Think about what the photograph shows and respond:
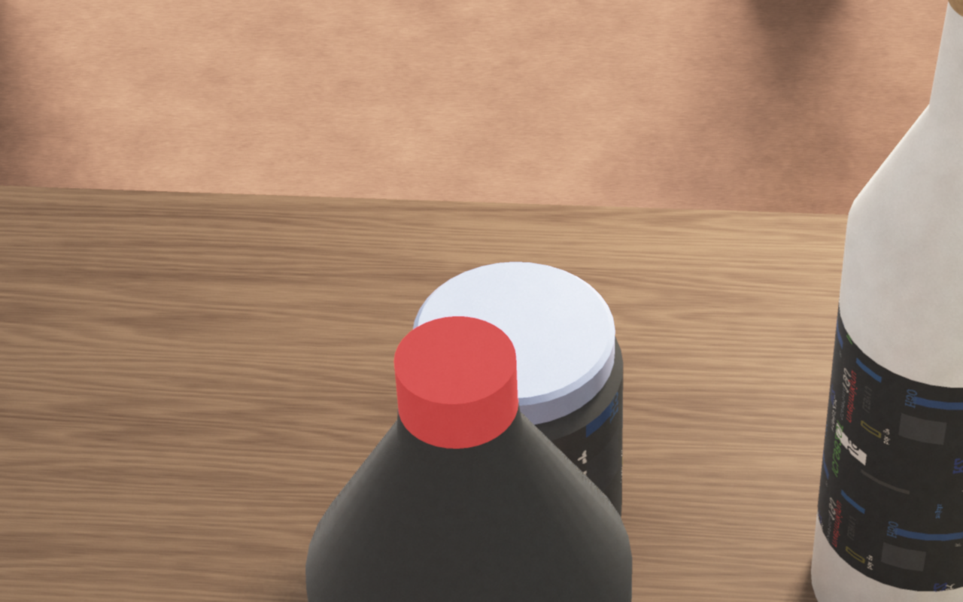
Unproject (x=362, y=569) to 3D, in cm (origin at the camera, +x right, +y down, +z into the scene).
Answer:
(-3.1, 6.9, 57.2)

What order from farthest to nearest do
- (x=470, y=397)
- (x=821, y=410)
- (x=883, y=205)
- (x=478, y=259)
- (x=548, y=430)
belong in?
(x=478, y=259) > (x=821, y=410) > (x=548, y=430) > (x=883, y=205) > (x=470, y=397)

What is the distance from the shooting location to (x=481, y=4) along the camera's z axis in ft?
8.219

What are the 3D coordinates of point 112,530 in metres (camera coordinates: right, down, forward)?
(-0.152, 0.094, 0.916)

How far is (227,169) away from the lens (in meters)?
2.318

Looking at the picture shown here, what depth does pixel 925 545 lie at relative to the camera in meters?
0.810

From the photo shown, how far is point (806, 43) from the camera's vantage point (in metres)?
2.432

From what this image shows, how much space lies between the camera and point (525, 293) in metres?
0.849

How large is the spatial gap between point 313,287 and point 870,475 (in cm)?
31.3

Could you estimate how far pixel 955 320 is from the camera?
730 mm

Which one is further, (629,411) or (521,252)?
(521,252)

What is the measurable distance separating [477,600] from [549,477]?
3.6 cm

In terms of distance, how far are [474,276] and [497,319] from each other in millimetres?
25

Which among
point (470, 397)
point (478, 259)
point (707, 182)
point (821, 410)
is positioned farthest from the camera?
point (707, 182)

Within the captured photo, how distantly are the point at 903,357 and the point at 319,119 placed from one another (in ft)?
5.462

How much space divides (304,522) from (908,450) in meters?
0.264

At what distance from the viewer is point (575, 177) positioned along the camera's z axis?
2.289 m

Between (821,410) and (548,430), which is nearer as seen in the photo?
(548,430)

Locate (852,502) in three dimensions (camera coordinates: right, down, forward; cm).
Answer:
(13.6, 7.4, 81.5)

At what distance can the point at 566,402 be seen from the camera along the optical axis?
817 millimetres

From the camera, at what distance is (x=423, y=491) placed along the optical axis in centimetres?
55.5

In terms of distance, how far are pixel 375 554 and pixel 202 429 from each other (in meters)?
0.398

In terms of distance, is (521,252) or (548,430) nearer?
(548,430)
